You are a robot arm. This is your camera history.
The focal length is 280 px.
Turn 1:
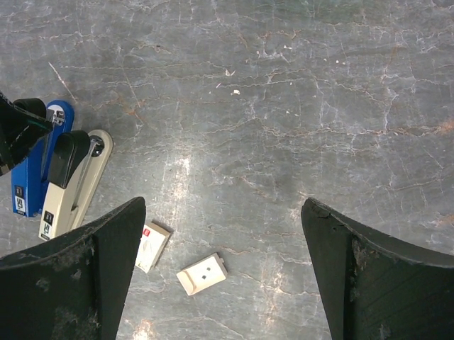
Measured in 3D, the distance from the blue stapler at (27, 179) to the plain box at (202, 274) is 23.4 centimetres.
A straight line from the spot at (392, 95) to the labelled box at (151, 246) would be 32.5 centimetres long.
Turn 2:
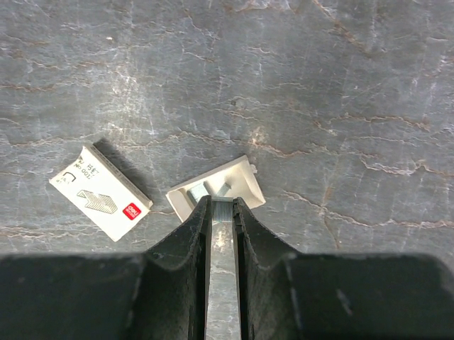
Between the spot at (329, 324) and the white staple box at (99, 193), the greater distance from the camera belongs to the white staple box at (99, 193).
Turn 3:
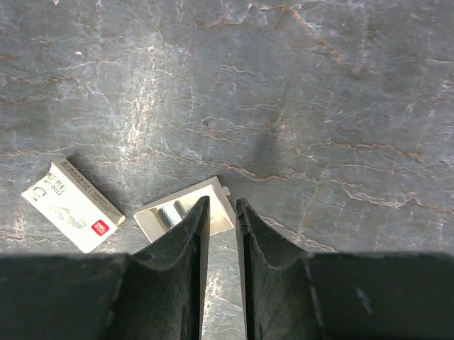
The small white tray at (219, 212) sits 16.9 centimetres from the camera.
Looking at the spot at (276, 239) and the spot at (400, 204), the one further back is the spot at (400, 204).
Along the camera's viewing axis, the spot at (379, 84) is 14.6 centimetres out.
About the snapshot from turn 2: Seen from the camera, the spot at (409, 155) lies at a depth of 17.9 centimetres.
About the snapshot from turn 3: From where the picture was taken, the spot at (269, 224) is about 17.6 centimetres away.
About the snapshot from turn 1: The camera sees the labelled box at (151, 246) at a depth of 33.4 centimetres.
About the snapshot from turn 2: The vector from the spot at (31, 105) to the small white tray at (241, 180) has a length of 13.4 centimetres.
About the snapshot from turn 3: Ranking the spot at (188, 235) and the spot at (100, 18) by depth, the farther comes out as the spot at (100, 18).
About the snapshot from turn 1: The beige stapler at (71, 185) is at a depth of 32.2 centimetres.
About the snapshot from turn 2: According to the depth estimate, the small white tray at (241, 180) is 17.8 centimetres from the camera.
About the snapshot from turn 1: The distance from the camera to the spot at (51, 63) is 36.6 centimetres.
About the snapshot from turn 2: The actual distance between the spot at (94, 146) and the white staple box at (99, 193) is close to 3.1 centimetres.
